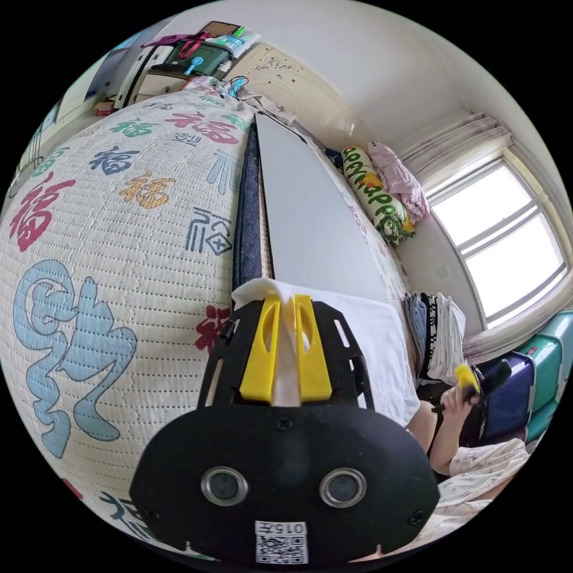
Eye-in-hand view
larger camera distance the spot at (397, 327) or the spot at (356, 149) ... the spot at (356, 149)
dist the spot at (356, 149) to the spot at (150, 212) ... 3166 mm
lens-to-spot at (213, 245) distance ... 313 mm
